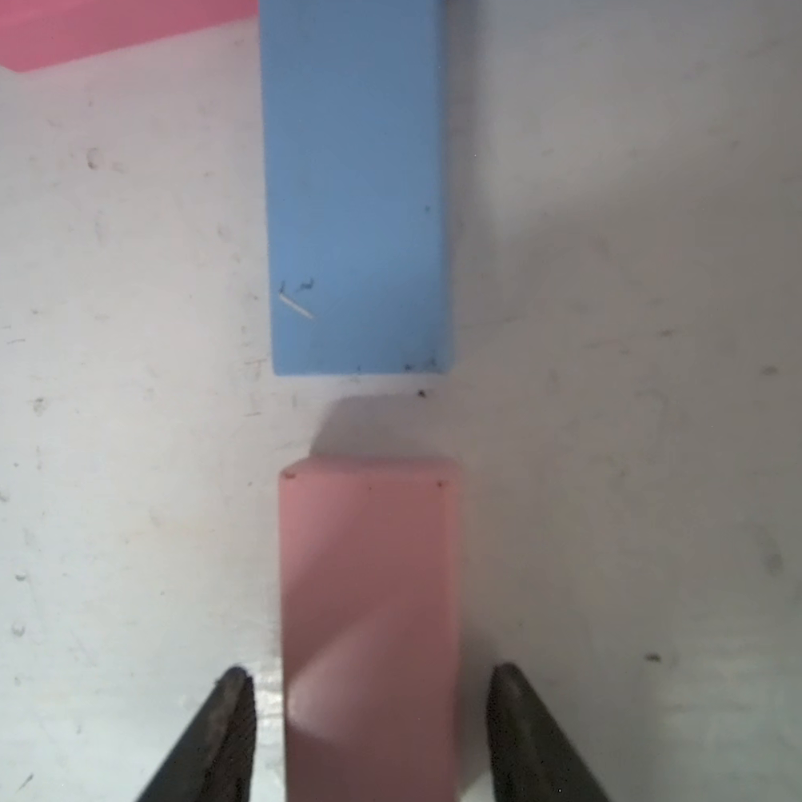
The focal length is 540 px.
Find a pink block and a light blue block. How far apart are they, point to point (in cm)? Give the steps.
Pink block: at (367, 779), depth ≈ 8.2 cm
Light blue block: at (351, 12), depth ≈ 8.3 cm
Gap across the image ≈ 10.9 cm
Depth gap = 8.3 − 8.2 = 0.1 cm
Distance = √(gap across the image² + depth gap²) = √(10.9² + 0.1²) = 10.9 cm
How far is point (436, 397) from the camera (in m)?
0.097
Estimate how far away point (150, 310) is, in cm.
11.0
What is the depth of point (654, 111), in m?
0.087
